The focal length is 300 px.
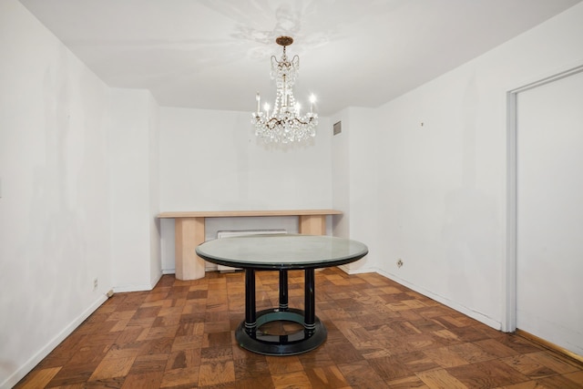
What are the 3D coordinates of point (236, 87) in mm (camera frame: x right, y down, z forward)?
(-652, -1262, 3543)

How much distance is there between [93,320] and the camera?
108 inches

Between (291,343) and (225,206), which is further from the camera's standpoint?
(225,206)

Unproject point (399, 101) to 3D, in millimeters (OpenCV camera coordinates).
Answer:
(1399, -1204, 3879)

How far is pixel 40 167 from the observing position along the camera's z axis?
7.00 feet

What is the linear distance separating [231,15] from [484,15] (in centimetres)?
174

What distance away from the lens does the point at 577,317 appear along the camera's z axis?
205cm

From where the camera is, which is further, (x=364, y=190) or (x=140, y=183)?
(x=364, y=190)

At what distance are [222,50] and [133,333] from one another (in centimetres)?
250

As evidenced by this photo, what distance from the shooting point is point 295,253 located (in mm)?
2094

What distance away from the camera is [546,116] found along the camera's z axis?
225 cm

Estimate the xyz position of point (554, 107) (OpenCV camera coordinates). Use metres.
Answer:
(1.93, -0.64, 2.20)

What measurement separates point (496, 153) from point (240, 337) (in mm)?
2606

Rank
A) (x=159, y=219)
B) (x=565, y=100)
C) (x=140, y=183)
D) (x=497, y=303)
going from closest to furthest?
1. (x=565, y=100)
2. (x=497, y=303)
3. (x=140, y=183)
4. (x=159, y=219)

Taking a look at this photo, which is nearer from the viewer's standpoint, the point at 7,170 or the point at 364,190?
the point at 7,170

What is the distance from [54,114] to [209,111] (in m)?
2.37

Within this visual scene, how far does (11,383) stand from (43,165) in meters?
1.40

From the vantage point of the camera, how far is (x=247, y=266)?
1834 millimetres

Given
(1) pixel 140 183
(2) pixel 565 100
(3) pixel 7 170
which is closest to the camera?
(3) pixel 7 170

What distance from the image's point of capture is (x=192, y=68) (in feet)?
9.76

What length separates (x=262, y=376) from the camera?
1891mm

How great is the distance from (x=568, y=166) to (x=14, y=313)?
3.76 metres

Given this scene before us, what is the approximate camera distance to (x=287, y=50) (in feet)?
8.45
